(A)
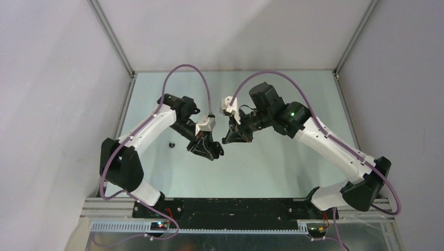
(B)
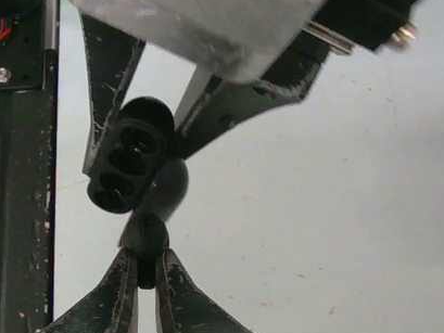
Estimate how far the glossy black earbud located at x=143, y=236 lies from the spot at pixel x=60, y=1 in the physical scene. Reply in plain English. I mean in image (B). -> Measured point to point, the spot at pixel x=60, y=1 and the glossy black earbud located at x=143, y=236 are 412 mm apart.
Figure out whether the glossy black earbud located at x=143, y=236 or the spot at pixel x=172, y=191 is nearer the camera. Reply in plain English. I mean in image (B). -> Of the spot at pixel x=172, y=191 and the glossy black earbud located at x=143, y=236, the one in front from the camera's view is the glossy black earbud located at x=143, y=236.
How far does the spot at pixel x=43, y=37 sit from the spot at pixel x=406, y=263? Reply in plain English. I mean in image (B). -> The straight-line distance between the spot at pixel x=406, y=263 and the spot at pixel x=43, y=37 is 394 mm.
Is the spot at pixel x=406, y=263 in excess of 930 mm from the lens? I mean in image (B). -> Nope
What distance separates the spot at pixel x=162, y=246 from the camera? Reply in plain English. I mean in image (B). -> The spot at pixel x=162, y=246 lies at roughly 135 mm from the camera.
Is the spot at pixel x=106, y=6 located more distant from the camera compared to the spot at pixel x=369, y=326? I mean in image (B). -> Nope
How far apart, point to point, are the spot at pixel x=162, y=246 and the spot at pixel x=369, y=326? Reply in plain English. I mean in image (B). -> The spot at pixel x=369, y=326 lies at a distance from the spot at pixel x=162, y=246 of about 320 mm.
